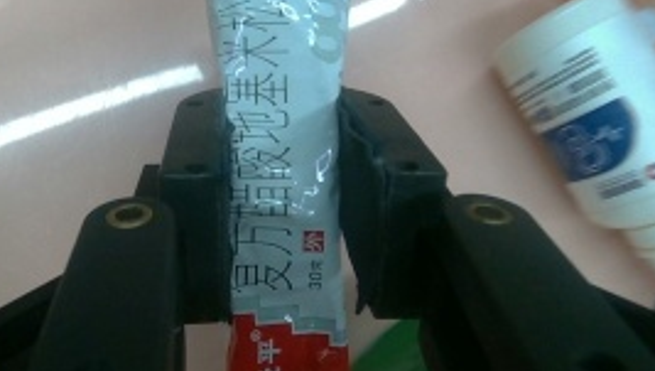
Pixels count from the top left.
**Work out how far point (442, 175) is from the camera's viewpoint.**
About 8.3 cm

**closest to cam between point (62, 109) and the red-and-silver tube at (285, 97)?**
The red-and-silver tube at (285, 97)

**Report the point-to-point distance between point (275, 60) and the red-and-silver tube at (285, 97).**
About 0.7 cm

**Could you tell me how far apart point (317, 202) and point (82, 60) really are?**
About 8.1 cm

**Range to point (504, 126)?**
About 15.1 cm

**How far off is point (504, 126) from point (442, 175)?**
About 7.6 cm

